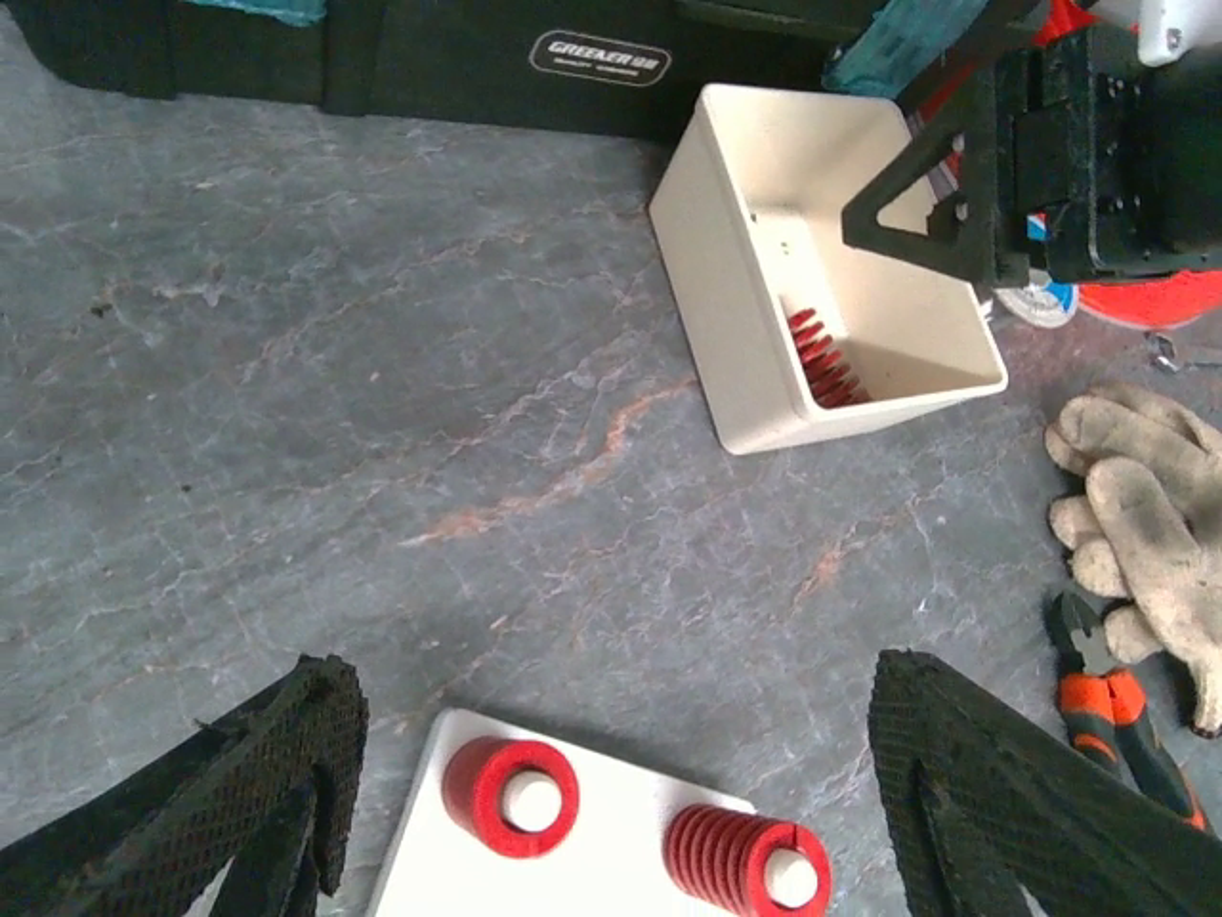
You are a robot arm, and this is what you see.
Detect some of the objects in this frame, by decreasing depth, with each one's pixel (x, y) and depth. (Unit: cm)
- beige work glove: [1146, 530], 38.1 cm
- orange and black pliers: [1102, 703], 36.2 cm
- red plastic spring: [831, 383], 34.4 cm
- white plastic bin: [745, 211], 28.8 cm
- white board with pegs: [611, 862], 25.2 cm
- red plastic spring: [718, 856], 23.0 cm
- red ring: [814, 851], 22.2 cm
- red ring: [474, 778], 19.9 cm

